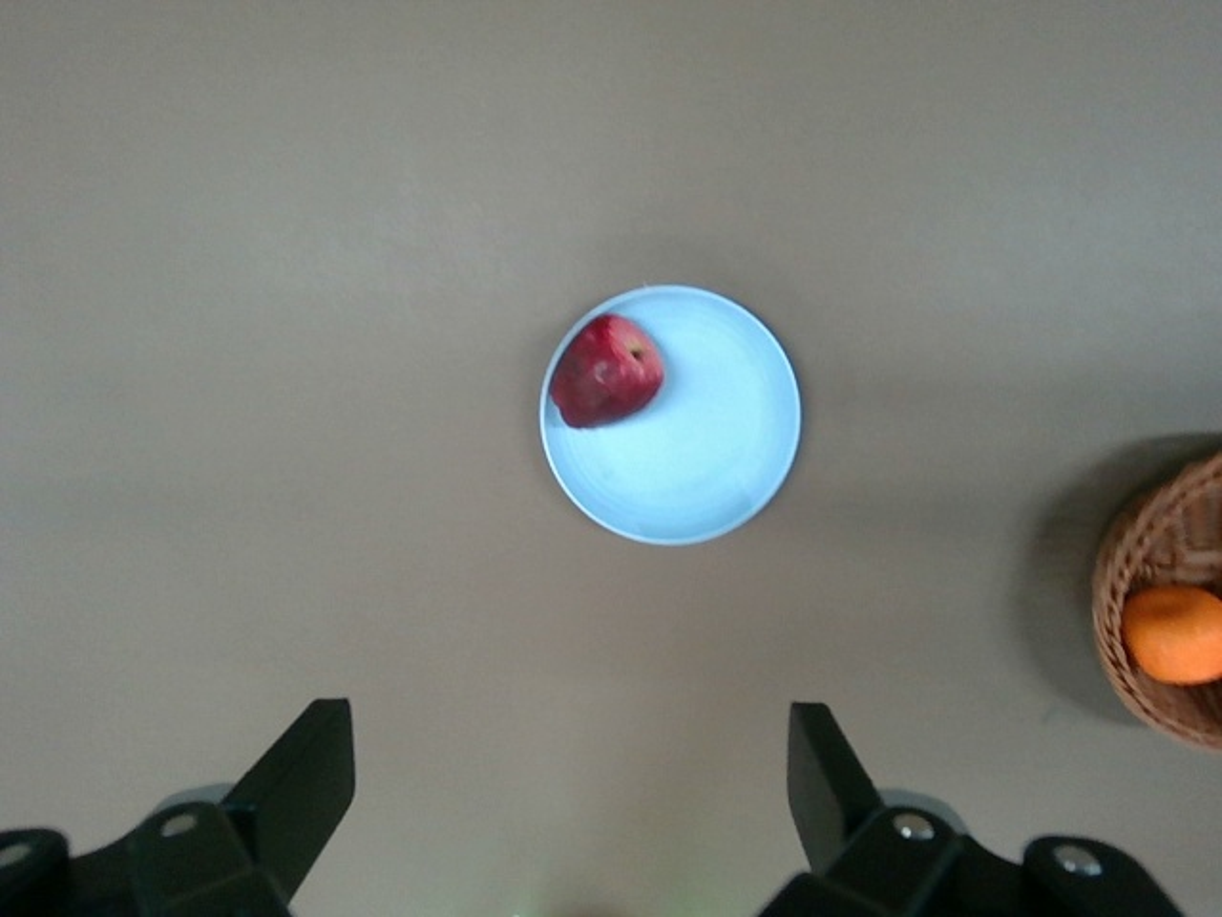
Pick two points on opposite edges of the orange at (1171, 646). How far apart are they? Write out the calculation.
Actual size: about 7.2 cm
Opposite edges: (1171, 585), (1171, 684)
Apparent size = 684 - 585 = 99 px
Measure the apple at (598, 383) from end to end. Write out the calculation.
Actual size: about 8.5 cm
Opposite edges: (564, 418), (646, 336)
Apparent size = sqrt((646 - 564)^2 + (418 - 336)^2) = 116 px
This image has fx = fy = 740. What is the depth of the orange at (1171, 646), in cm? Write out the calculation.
Depth = focal length * actual size / apparent size = 740 * 7.2 / 99 = 53.8 cm
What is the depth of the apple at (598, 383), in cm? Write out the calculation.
Depth = focal length * actual size / apparent size = 740 * 8.5 / 116 = 54.2 cm
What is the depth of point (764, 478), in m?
0.582
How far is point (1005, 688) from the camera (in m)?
0.622
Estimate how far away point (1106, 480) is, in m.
0.582
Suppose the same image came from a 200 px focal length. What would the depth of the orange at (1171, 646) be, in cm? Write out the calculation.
Depth = focal length * actual size / apparent size = 200 * 7.2 / 99 = 14.5 cm
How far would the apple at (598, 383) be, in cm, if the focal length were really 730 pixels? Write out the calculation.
Depth = focal length * actual size / apparent size = 730 * 8.5 / 116 = 53.5 cm
